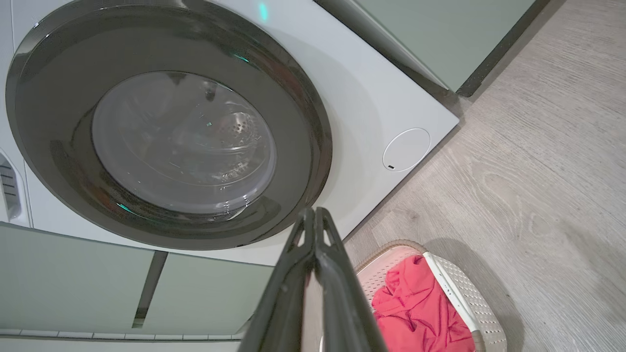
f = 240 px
- Along the viewing direction, how far away is the spot at (257,132)? Report lengths in inches. Format: JSON
- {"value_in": 17.5}
- checking depth order, the spot at (391,204) or the spot at (143,57) nearer the camera? Format: JSON
- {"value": "spot at (143,57)"}
- Does the spot at (545,285) or the spot at (222,239) sit farther from the camera? Format: JSON
- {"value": "spot at (222,239)"}
